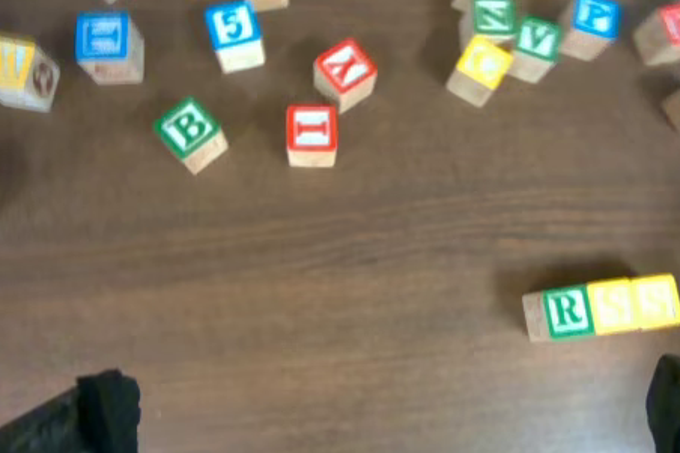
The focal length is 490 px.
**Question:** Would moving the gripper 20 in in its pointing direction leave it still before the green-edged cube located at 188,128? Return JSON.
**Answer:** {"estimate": false}

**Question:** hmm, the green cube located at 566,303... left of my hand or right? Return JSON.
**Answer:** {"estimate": "right"}

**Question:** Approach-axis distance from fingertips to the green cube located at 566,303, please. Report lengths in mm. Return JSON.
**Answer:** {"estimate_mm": 177}

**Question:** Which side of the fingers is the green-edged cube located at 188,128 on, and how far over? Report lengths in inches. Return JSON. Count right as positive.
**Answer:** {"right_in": -4.5}

